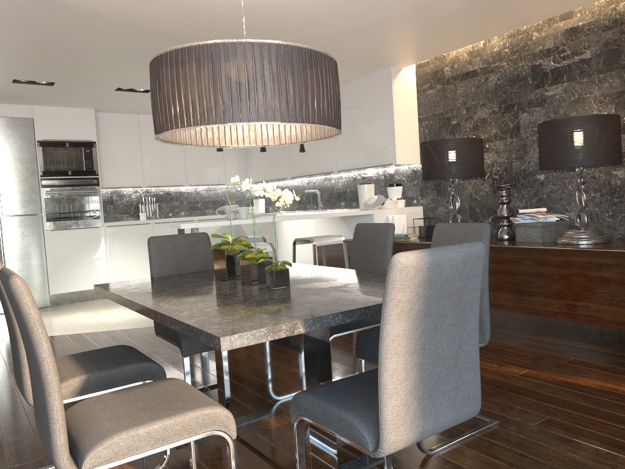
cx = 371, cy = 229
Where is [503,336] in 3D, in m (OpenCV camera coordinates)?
(1.02, 0.82, 4.14)

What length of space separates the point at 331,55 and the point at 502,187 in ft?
9.08

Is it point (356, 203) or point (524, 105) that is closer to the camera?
point (524, 105)

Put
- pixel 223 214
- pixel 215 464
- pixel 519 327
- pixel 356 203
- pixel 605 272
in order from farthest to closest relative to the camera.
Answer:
1. pixel 223 214
2. pixel 356 203
3. pixel 519 327
4. pixel 605 272
5. pixel 215 464

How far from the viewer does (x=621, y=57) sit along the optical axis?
4133 mm

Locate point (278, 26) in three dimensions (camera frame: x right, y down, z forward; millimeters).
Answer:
(-731, -1586, 4207)

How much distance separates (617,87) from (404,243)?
2266mm

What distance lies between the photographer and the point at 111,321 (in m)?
5.58

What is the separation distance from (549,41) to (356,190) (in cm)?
307

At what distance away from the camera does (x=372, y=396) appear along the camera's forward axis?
1689mm

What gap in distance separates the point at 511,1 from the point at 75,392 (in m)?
3.69

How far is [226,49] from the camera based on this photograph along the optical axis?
6.45 feet

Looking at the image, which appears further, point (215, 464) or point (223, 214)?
point (223, 214)

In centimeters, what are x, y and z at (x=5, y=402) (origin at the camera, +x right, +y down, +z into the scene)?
(-224, 106, 329)

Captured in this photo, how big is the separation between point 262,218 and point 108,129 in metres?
3.90

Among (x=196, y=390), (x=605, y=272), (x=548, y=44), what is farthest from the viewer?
(x=548, y=44)

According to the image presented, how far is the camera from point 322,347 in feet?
6.79

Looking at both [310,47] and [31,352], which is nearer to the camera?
[31,352]

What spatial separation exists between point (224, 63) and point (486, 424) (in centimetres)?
196

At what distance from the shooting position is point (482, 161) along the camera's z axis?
500 centimetres

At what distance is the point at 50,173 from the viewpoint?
6725 millimetres

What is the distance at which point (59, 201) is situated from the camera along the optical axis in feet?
22.3

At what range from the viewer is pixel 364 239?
327cm
